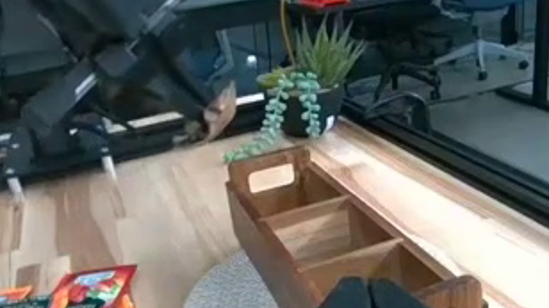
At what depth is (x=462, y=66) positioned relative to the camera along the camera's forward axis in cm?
422.7

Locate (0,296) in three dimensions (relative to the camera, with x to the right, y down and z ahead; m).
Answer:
(-0.215, 0.113, 0.463)

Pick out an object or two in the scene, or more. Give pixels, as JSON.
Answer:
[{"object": "three-compartment tray", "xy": [352, 243]}]

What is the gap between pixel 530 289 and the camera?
374 millimetres

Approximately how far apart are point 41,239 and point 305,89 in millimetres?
334

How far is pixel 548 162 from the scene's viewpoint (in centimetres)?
256.4

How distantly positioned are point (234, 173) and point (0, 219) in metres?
0.308

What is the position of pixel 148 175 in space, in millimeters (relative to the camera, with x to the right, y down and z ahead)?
(-144, 26, 683)

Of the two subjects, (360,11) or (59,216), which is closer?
(59,216)

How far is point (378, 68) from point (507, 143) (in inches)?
40.32

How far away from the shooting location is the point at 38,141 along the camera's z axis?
2.362 feet

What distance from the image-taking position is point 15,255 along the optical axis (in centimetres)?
53.7

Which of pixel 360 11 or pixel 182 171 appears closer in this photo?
pixel 182 171

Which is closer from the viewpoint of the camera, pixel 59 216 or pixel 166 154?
pixel 59 216

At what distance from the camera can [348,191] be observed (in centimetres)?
42.1

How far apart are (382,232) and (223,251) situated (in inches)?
6.37

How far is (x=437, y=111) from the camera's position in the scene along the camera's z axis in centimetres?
347.4

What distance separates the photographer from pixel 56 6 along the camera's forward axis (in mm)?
393
